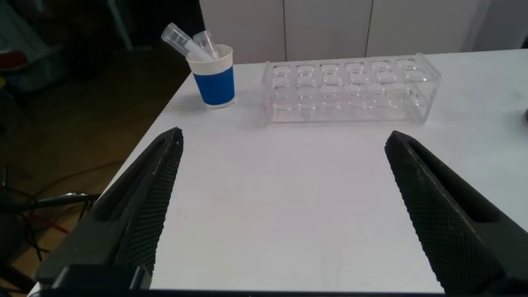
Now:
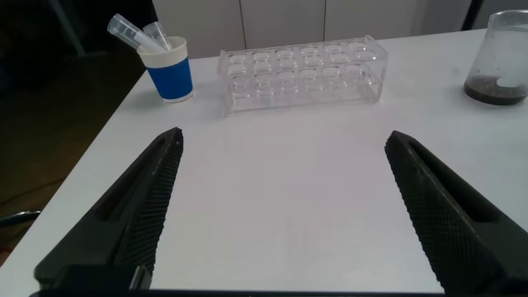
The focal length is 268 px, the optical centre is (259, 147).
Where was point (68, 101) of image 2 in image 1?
[115, 92]
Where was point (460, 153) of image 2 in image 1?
[516, 190]
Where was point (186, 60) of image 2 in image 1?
[231, 68]
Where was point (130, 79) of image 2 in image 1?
[174, 75]
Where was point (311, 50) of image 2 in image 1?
[357, 67]
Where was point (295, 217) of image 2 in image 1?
[330, 239]
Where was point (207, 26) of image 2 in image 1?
[250, 29]
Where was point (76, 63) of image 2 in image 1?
[124, 57]
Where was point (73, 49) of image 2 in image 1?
[123, 43]
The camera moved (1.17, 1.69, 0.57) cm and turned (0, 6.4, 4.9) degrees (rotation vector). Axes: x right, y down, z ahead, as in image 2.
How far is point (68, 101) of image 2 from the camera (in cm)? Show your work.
In image 1: (115, 92)
Lens distortion: small
Corrected for the turn = (115, 92) rotated by (0, -6.4, -4.9) degrees = (69, 103)
Disparity in y = 103 - 101 = 2 px, too small to triangulate
Depth ≈ 225.3 cm
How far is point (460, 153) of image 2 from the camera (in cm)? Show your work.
In image 1: (516, 190)
Lens distortion: small
Corrected for the turn = (516, 190) rotated by (0, -6.4, -4.9) degrees = (466, 167)
Disparity in y = 167 - 153 = 14 px
Pixels from centre = 167 - 147 = 20 px
Depth = (focal length · move down - pixels from centre · move ahead) / disparity = (268 · 1.69 - 20 · 0.57) / 14 = (452.92 - 11.4) / 14 = 441.52 / 14 = 31.5 cm
